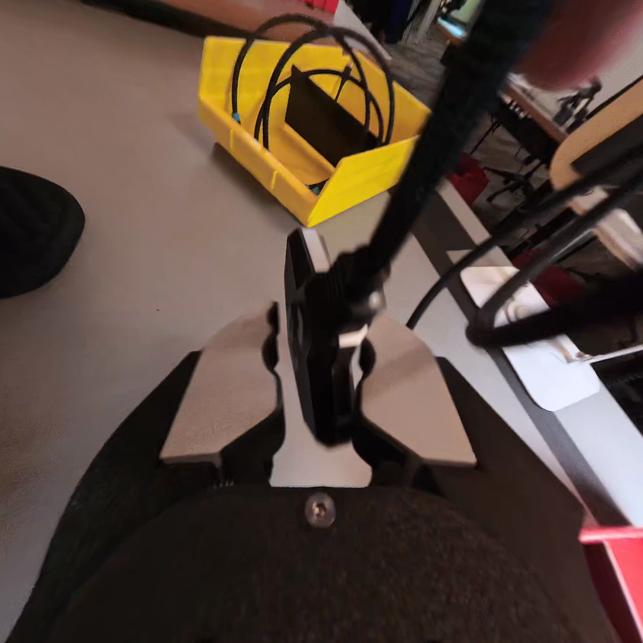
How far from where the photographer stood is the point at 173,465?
60 millimetres

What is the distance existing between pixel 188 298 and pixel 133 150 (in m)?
0.213

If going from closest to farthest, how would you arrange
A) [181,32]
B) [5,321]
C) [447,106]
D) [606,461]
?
[447,106] → [5,321] → [606,461] → [181,32]

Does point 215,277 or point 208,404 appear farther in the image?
point 215,277

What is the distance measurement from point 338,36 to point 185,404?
1.343 feet

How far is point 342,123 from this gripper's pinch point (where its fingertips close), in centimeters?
35.8

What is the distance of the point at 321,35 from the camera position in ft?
0.944

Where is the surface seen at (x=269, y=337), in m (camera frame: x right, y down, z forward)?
(-0.019, 0.006, 0.100)

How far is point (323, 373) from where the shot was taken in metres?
0.099

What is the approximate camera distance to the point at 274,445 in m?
0.075

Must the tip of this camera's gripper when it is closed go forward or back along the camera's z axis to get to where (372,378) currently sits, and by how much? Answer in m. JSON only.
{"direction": "back", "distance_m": 0.061}

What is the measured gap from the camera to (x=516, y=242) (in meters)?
2.153

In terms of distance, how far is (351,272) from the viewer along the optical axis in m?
0.081

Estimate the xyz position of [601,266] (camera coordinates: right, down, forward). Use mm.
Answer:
(2603, -515, 2506)

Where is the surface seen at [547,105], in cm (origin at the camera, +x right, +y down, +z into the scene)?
(118.4, -113.3, 141.6)

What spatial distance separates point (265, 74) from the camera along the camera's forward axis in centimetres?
35.9

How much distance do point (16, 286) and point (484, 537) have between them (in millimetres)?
302

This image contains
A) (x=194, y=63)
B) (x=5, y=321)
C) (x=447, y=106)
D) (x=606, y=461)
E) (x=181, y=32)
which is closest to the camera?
(x=447, y=106)

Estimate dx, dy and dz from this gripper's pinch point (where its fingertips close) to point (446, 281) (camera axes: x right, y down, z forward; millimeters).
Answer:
(96, -22, 60)

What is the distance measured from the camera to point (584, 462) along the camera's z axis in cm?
31.8

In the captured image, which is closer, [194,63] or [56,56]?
[56,56]

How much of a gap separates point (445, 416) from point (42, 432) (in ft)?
0.783

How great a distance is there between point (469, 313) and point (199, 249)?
0.355 metres

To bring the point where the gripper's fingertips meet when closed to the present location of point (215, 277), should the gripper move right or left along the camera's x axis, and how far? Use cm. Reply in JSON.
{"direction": "left", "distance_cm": 10.5}

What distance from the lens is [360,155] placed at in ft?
0.922

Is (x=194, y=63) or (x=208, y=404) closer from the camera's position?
(x=208, y=404)

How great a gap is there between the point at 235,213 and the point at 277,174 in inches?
2.62
